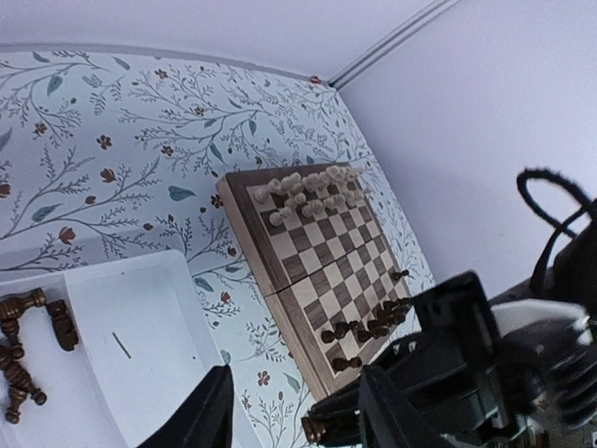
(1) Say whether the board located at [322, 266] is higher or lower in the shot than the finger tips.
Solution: Higher
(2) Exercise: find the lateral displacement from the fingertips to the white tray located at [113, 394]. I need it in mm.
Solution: Left by 143 mm
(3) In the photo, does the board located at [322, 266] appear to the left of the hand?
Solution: No
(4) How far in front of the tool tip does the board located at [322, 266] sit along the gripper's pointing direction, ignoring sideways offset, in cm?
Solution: 27.0 cm
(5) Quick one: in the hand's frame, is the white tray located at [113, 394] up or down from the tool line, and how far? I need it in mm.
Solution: Down by 120 mm
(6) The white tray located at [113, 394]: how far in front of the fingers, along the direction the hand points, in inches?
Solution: 2.2 in
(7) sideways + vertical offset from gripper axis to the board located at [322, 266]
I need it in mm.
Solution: Right by 32 mm / down by 136 mm
